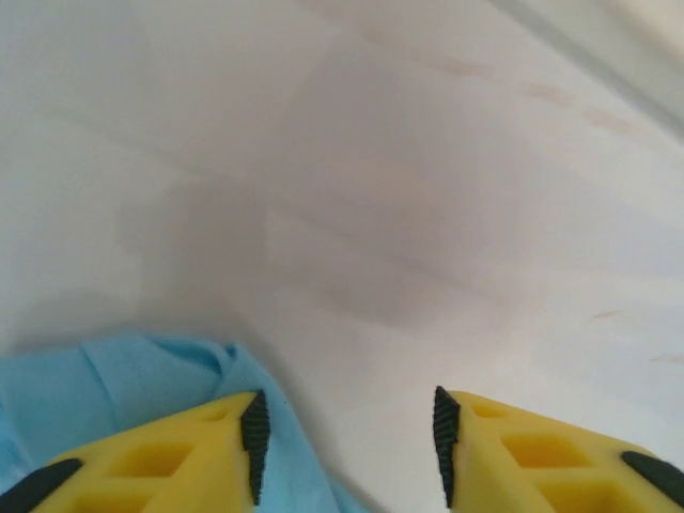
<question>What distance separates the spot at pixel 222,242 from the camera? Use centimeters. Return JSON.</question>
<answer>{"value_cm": 9.9}</answer>
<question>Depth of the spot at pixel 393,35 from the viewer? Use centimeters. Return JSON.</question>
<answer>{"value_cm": 11.0}</answer>
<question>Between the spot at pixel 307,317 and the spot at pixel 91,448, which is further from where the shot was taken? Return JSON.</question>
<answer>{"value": "spot at pixel 307,317"}</answer>
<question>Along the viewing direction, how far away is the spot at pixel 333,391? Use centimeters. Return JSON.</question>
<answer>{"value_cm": 11.0}</answer>
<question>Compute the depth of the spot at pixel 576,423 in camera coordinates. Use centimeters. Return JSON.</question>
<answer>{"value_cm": 13.9}</answer>
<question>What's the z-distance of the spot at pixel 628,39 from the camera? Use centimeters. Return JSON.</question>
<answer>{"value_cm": 13.6}</answer>
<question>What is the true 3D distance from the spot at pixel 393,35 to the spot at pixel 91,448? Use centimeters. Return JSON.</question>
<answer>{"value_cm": 11.3}</answer>
